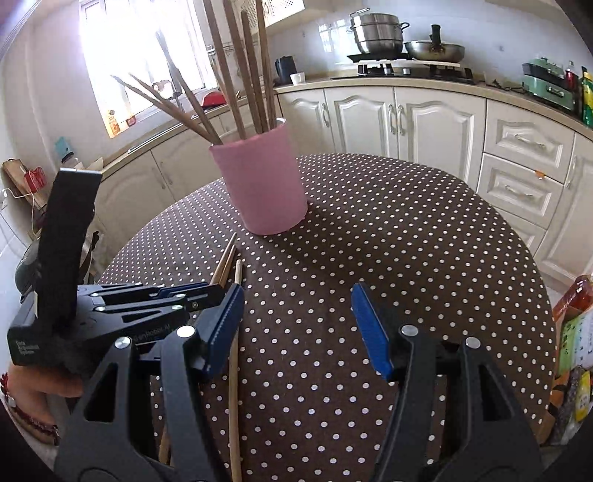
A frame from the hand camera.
How far is the brown polka-dot cloth seen at column 406, row 228 from me, looking through this camera?
Options: 0.205 meters | 0.102 meters
Answer: 0.205 meters
How wide is the pink cup seen at column 258, row 168 from the gripper's point of view?
Options: 0.047 meters | 0.122 meters | 0.029 meters | 0.075 meters
Answer: 0.075 meters
Distance of the pink cup seen at column 258, row 168 relative to the brown polka-dot cloth seen at column 406, row 228?
Options: 0.151 meters | 0.487 meters | 0.271 meters
Answer: 0.151 meters
Which object, the wooden chopstick seen at column 256, row 82 or the pink cup seen at column 258, row 168, has more distance to the camera?
Options: the wooden chopstick | the pink cup
Answer: the pink cup
